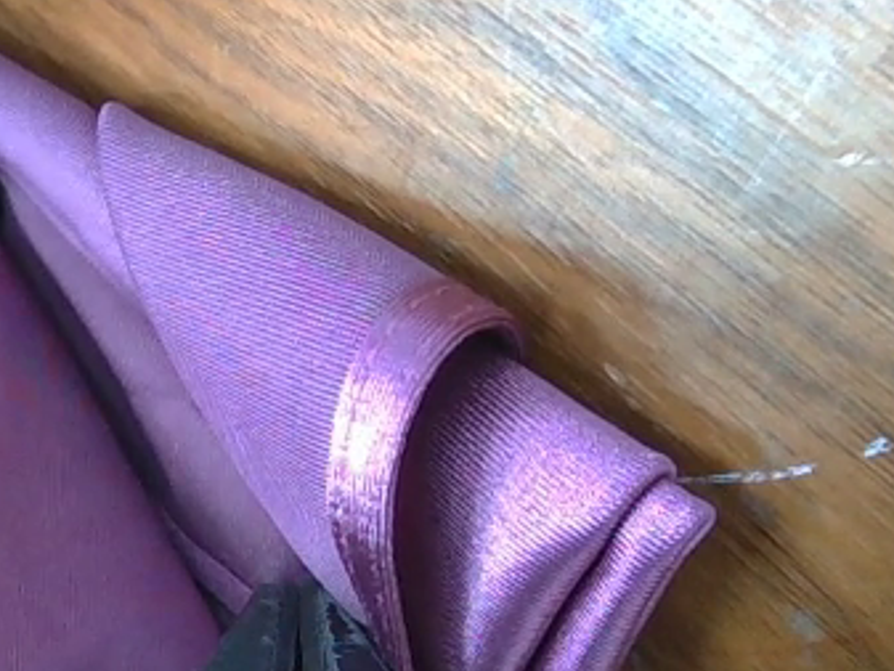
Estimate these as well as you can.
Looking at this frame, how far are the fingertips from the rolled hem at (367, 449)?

approx. 5.2 cm

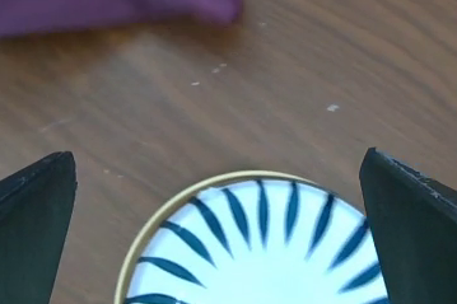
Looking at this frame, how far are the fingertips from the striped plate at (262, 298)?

approx. 23.2 cm

